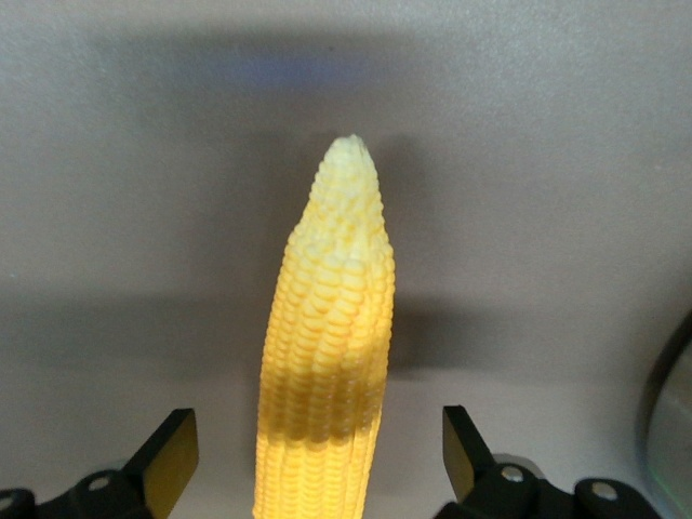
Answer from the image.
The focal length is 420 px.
| the spot at pixel [515, 130] observed depth | 5.5 in |
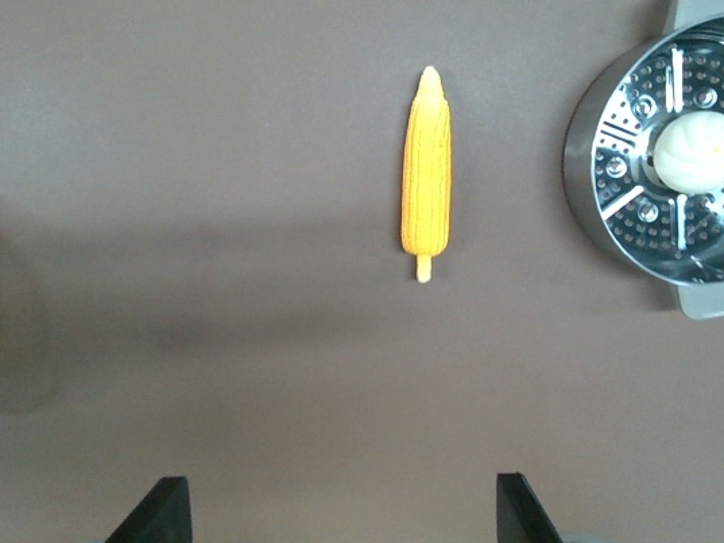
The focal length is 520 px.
| the spot at pixel [475, 8] observed depth | 19.9 in |
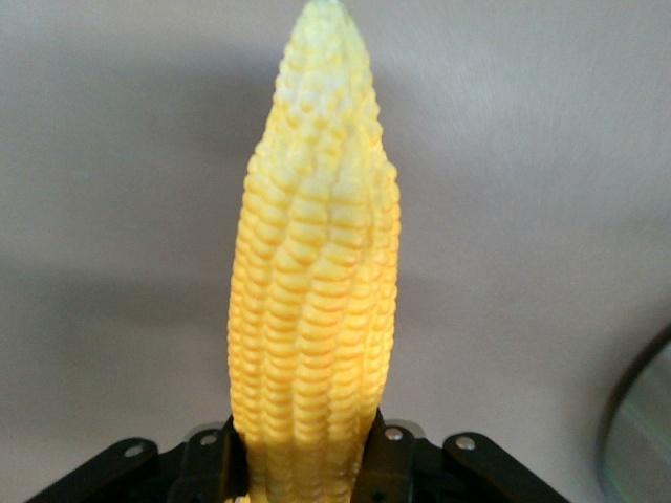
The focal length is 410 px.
| the spot at pixel [204, 414] observed depth | 9.6 in |
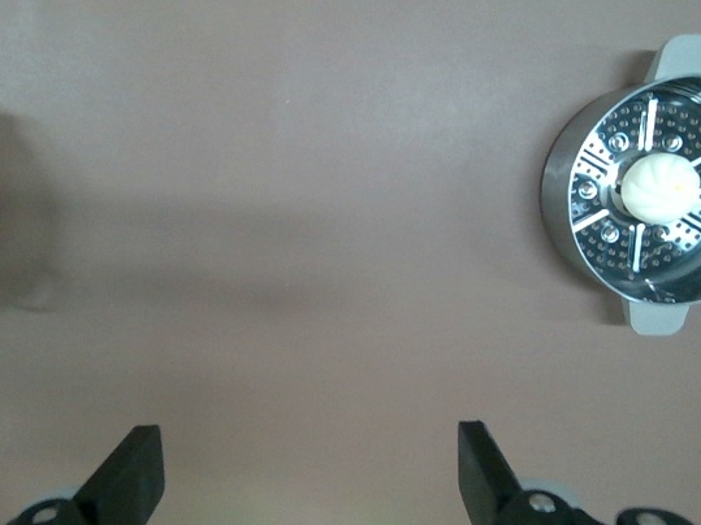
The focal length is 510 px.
| the spot at pixel [132, 404] observed depth | 25.5 in |
